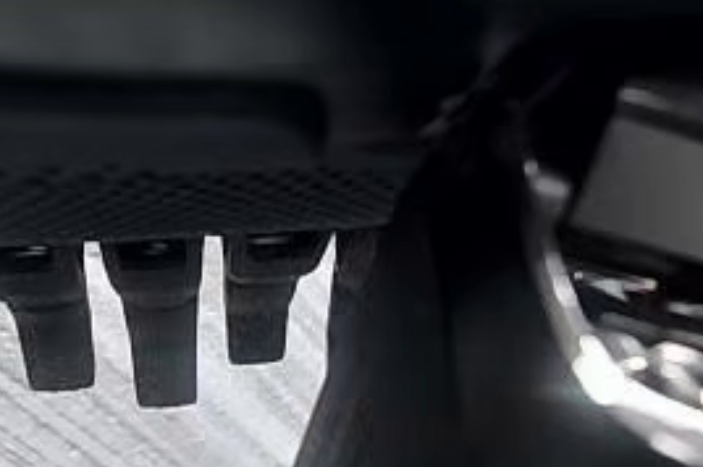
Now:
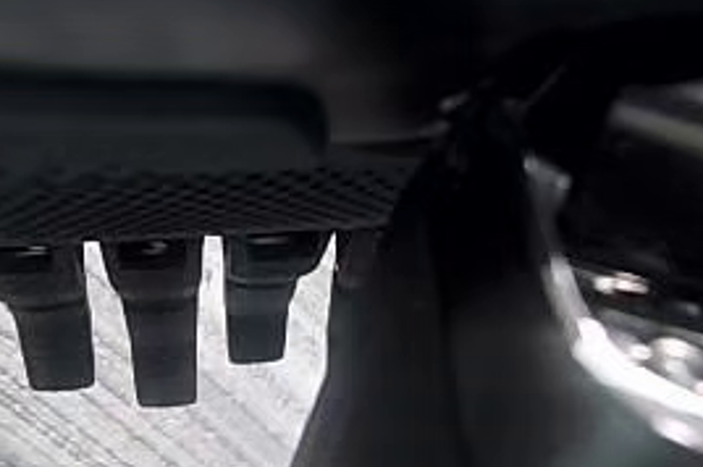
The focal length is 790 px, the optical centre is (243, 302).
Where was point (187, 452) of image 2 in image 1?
[88, 435]
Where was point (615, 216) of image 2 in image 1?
on the gripper
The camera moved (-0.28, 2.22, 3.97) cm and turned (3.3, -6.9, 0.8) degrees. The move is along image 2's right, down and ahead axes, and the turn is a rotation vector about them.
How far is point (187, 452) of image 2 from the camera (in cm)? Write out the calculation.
Same point in image 1: (88, 435)
Lens distortion: small
Corrected for the turn = (88, 435) rotated by (-3.3, 6.9, -0.8) degrees = (186, 481)
Disparity in y = 481 − 452 = 29 px
Pixels from centre = 481 − 302 = 179 px
Depth = (focal length × move down − pixels from centre × move ahead) ÷ disparity = (790 × 2.22 − 179 × 3.97) ÷ 29 = (1753.8 − 710.63) ÷ 29 = 1043.17 ÷ 29 = 36.0 cm
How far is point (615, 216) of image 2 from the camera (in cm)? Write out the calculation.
Same point in image 1: it moves with the camera, so can't triangulate
Estimated depth ≈ 6.2 cm
